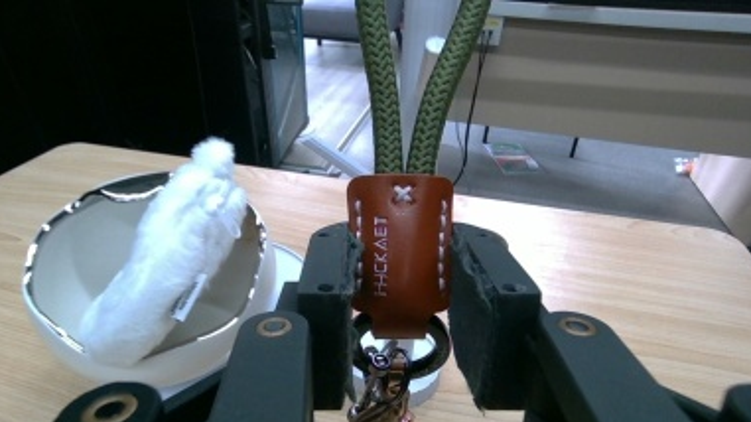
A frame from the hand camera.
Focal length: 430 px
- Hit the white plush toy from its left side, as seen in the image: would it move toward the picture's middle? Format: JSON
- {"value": "yes"}
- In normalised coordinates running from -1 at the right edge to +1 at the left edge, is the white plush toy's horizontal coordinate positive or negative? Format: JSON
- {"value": "positive"}
